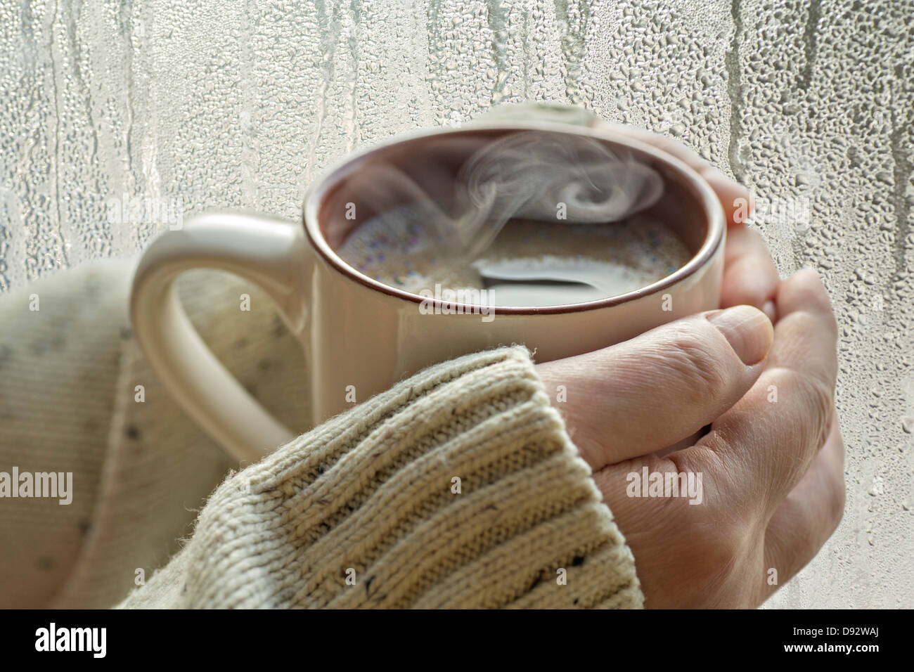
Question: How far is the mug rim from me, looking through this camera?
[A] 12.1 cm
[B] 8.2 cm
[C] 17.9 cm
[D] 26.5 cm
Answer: D

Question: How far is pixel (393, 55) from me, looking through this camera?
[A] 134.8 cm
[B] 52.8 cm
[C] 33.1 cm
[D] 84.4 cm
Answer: C

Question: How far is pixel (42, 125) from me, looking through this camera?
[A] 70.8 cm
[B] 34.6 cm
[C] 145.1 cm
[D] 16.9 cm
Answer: B

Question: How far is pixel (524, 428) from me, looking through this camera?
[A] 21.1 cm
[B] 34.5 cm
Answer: A

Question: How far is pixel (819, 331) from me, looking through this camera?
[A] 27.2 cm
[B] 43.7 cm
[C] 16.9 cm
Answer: A

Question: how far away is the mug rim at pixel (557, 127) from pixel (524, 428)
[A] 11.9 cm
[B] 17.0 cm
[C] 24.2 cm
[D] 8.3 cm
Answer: D

